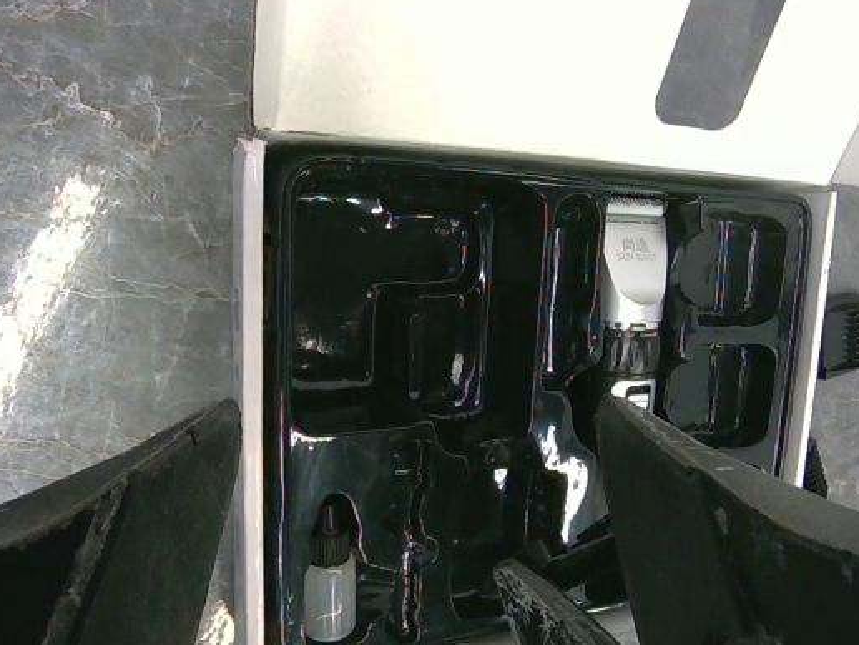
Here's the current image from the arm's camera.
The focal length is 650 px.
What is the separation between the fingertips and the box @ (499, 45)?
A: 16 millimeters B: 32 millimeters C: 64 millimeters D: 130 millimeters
D
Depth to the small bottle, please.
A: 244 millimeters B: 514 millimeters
A
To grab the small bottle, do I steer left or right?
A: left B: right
A
